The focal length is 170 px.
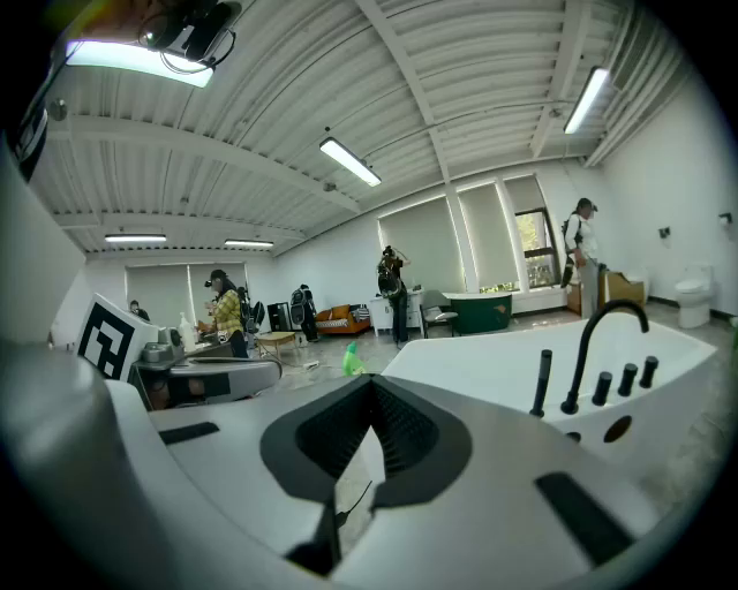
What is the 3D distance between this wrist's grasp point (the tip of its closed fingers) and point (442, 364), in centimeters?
93.9

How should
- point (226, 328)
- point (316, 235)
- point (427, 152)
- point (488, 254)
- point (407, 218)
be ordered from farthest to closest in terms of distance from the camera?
point (316, 235) > point (407, 218) > point (488, 254) > point (427, 152) > point (226, 328)

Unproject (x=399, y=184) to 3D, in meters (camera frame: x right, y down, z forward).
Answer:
(0.528, -2.046, 3.014)

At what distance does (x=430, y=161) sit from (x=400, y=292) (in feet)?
7.211

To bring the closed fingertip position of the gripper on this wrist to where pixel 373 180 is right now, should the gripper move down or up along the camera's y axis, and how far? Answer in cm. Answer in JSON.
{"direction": "up", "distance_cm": 166.2}

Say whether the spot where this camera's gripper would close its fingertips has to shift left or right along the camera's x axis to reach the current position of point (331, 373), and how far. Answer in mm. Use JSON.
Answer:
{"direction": "left", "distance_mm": 490}

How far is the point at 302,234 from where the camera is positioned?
171.97 inches

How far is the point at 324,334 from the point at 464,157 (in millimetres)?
4530

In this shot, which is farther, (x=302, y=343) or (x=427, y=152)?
(x=302, y=343)

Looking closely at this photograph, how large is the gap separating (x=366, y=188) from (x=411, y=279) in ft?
6.209

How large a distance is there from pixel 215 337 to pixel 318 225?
144.12 inches

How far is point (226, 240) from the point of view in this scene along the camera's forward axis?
2.937 meters

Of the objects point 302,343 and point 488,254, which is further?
point 302,343

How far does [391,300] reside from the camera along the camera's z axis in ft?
9.265

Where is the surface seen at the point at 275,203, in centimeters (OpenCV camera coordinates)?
(-177.8, -162.6, 276.7)

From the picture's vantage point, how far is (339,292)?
4.271 metres

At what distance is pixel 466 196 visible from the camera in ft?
9.152

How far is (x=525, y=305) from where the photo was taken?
7.875 ft

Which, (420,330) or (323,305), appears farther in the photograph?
(323,305)

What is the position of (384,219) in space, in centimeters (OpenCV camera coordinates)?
(27.7, -158.4, 365.0)

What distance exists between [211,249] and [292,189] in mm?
3363

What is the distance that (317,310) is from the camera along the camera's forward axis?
15.442 ft

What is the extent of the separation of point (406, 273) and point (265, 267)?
4277 millimetres

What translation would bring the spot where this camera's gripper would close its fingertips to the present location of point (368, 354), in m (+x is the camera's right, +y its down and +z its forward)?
(-0.043, 0.859, 2.347)

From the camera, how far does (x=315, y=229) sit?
13.867 ft

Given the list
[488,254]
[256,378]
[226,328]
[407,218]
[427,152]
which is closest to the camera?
[256,378]

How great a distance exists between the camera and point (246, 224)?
310.7 centimetres
